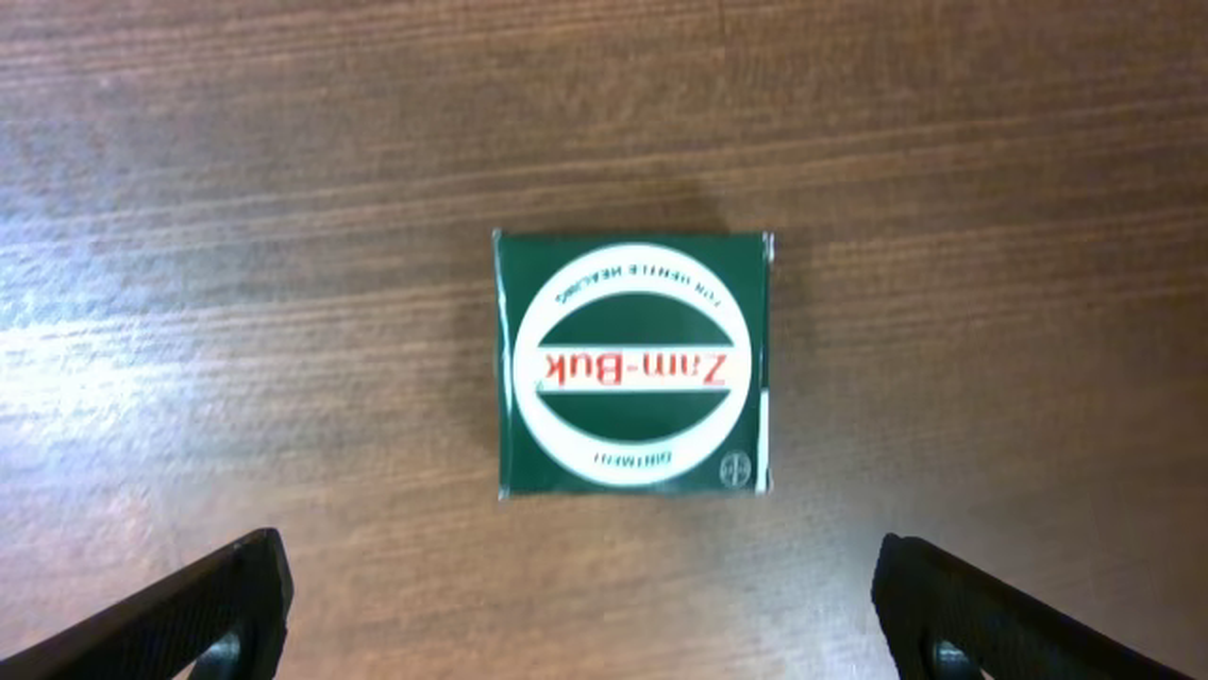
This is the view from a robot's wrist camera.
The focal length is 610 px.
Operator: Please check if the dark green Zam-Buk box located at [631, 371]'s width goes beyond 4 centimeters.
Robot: Yep.
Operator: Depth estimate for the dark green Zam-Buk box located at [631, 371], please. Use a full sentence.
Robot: From where the picture was taken, the dark green Zam-Buk box located at [631, 371] is about 0.144 meters away.
